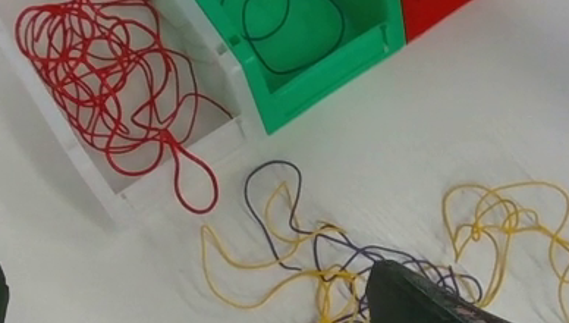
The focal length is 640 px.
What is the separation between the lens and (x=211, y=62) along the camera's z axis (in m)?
0.431

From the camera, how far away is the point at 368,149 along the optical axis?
48.5 cm

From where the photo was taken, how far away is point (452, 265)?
47.7 centimetres

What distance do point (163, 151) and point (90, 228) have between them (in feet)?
0.251

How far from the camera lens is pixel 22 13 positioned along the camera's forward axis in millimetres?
376

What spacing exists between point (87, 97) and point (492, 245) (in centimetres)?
31.6

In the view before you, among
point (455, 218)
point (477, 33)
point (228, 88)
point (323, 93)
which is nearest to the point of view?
point (228, 88)

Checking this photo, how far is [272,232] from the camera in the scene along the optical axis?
0.461m

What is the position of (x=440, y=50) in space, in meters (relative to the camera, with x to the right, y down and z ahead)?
(0.117, -0.084, 0.509)

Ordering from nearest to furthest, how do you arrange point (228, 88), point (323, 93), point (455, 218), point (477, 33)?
1. point (228, 88)
2. point (323, 93)
3. point (455, 218)
4. point (477, 33)

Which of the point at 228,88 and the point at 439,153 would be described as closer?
the point at 228,88

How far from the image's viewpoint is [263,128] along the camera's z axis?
1.444 feet

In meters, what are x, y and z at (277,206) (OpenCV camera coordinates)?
(-0.006, 0.033, 0.466)

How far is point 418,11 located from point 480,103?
0.303 ft

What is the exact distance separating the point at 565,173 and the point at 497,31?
0.391 feet

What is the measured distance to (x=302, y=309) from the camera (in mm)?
455

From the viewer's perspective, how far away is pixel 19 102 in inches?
17.80

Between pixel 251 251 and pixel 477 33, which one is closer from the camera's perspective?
pixel 251 251

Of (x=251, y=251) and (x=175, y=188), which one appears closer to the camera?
(x=175, y=188)

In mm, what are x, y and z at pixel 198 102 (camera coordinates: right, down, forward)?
(-65, -44, 467)

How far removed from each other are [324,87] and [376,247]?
0.397ft

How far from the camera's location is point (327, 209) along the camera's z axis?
18.56 inches

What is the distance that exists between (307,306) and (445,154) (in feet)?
0.502
